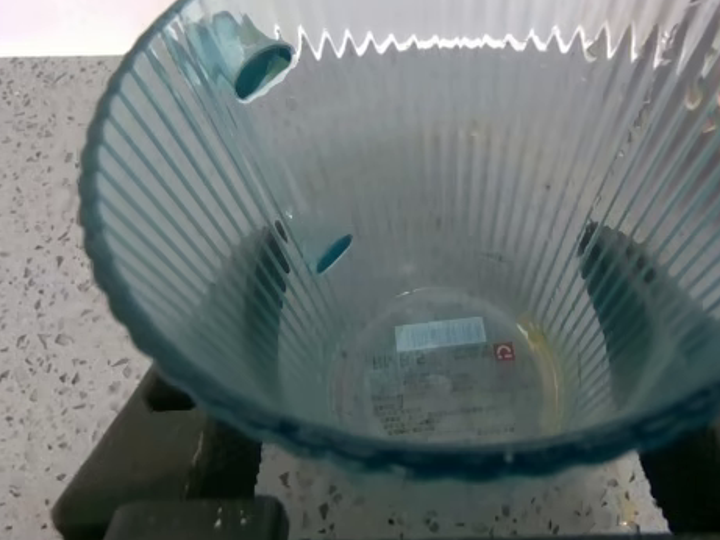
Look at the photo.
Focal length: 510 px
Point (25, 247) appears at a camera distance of 19.6 cm.
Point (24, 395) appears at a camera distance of 16.5 cm.
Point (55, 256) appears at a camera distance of 19.3 cm.
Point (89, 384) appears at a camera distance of 16.6 cm.
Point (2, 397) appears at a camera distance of 16.6 cm.
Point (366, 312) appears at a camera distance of 15.3 cm.
